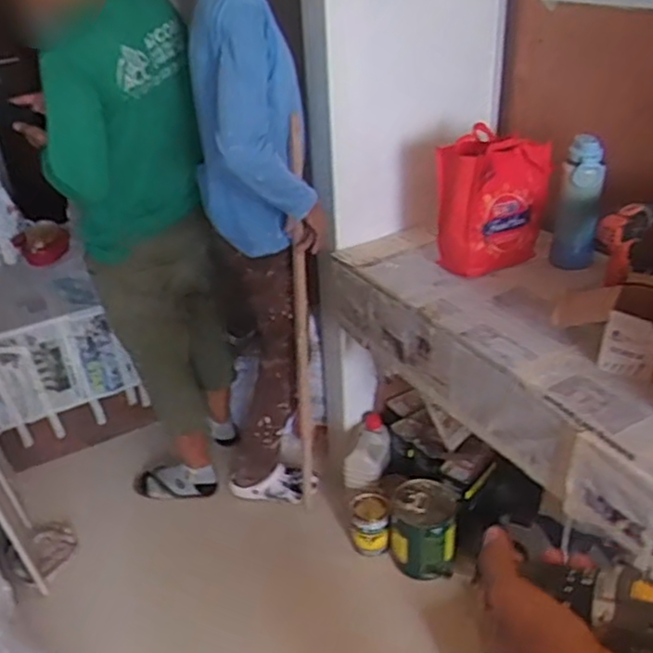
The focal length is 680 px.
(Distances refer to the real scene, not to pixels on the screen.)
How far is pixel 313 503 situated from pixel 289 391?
1.135ft

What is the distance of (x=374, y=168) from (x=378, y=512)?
0.92m

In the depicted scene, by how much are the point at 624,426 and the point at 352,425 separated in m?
0.98

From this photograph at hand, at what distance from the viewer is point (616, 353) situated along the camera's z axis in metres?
1.09

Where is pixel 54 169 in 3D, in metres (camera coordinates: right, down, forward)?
(-0.575, -0.332, 1.432)

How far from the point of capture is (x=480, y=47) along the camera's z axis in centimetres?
146.0

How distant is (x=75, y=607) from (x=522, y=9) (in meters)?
1.70

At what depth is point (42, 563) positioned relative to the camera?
71.31 inches

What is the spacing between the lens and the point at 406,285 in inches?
56.84

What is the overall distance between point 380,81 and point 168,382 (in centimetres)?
94.8

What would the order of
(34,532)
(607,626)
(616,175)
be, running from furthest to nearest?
(34,532) → (616,175) → (607,626)

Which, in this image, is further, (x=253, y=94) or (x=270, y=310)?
(x=270, y=310)

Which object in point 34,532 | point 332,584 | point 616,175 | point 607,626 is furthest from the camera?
point 34,532

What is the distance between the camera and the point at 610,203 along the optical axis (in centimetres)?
152.0

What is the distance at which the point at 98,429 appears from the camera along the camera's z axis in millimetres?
2208

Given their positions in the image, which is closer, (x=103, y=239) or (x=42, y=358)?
(x=103, y=239)

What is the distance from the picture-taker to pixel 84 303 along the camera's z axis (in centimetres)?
211.9

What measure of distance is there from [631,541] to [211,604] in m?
1.05

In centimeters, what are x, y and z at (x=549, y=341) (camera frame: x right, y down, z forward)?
(39.7, 2.7, 120.6)

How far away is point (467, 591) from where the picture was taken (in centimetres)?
157.5

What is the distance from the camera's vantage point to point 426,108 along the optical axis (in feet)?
5.50

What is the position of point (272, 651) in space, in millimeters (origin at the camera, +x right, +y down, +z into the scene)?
(-124, 741, 1544)

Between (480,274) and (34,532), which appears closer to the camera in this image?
(480,274)
